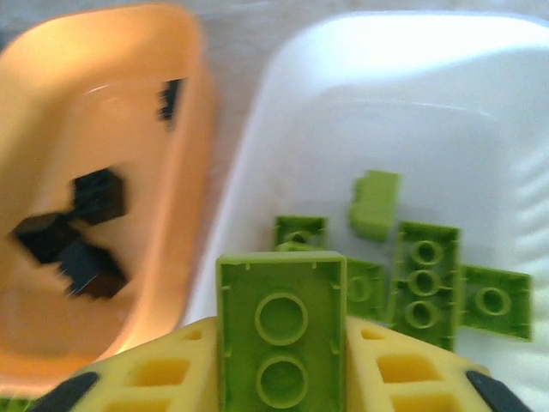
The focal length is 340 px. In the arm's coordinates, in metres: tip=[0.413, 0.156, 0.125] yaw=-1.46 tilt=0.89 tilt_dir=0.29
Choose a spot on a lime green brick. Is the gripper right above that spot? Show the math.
Lime green brick: at (280, 299)
Going straight down, the gripper lands at: (276, 337)
Offset right in the image ~ 0.005 m
Offset up in the image ~ 0.007 m
Image right, in the arm's axes = (cos(yaw), sin(yaw)) = (cos(-1.46), sin(-1.46)) = (0.111, -0.994)
Image up, in the arm's axes = (-sin(yaw), cos(yaw)) = (0.994, 0.111)
Move = offset right * image right + offset up * image up = 0.005 * (0.111, -0.994) + 0.007 * (0.994, 0.111) = (0.008, -0.004) m
Target = tip + move = (0.413, 0.156) + (0.008, -0.004) = (0.421, 0.152) m
Length of the move = sqrt(0.008**2 + (-0.004)**2) = 0.009 m
Lined up (within 0.02 m)? 0.009 < 0.02, so yes
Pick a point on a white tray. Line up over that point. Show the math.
White tray: at (435, 99)
Going straight down, the gripper lands at: (276, 337)
Offset right in the image ~ 0.087 m
Offset up in the image ~ 0.149 m
Image right, in the arm's axes = (cos(yaw), sin(yaw)) = (cos(-1.46), sin(-1.46)) = (0.111, -0.994)
Image up, in the arm's axes = (-sin(yaw), cos(yaw)) = (0.994, 0.111)
Move = offset right * image right + offset up * image up = 0.087 * (0.111, -0.994) + 0.149 * (0.994, 0.111) = (0.158, -0.070) m
Target = tip + move = (0.413, 0.156) + (0.158, -0.070) = (0.571, 0.086) m
Length of the move = sqrt(0.158**2 + (-0.070)**2) = 0.173 m
Already lined up (within 0.02 m)? 0.173 >= 0.02, so no
